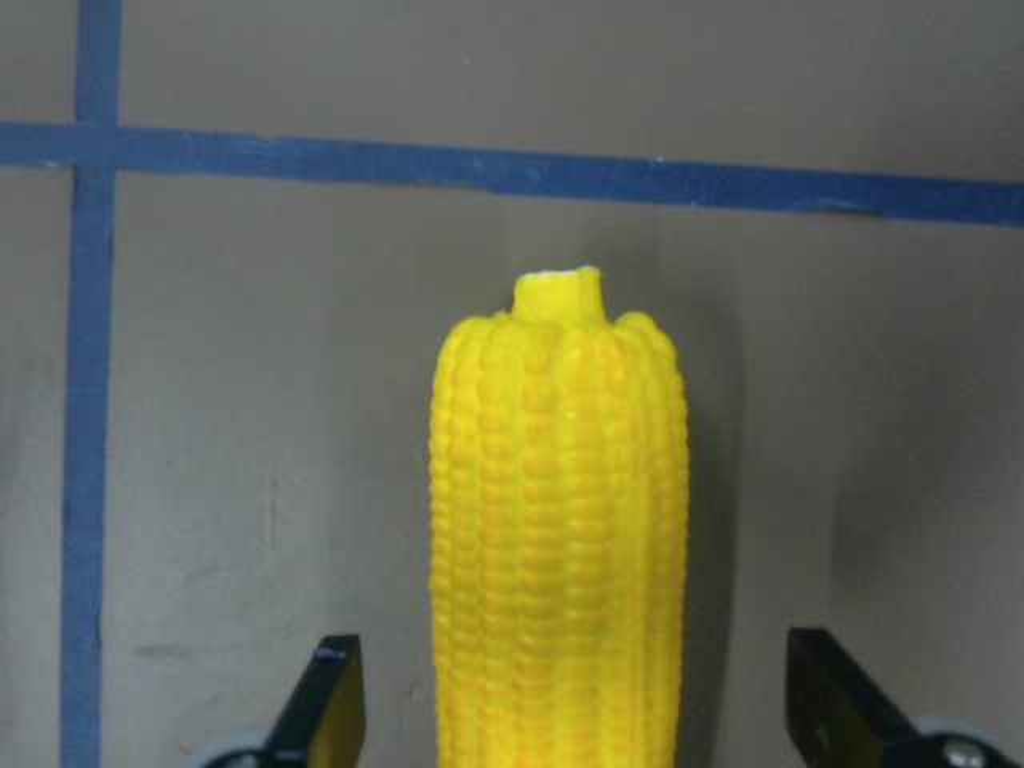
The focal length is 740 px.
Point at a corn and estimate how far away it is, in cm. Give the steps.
Position in the image: (560, 456)
Edge pixels: (432, 517), (685, 517)
Size in pixels = 685 - 432 = 253 px
Real size ≈ 4.8 cm
Distance from the camera = focal length · real size / size in pixels = 740 · 4.8 / 253 = 14.0 cm
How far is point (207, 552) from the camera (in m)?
0.176
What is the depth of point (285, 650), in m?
0.177
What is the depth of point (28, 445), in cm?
17.4
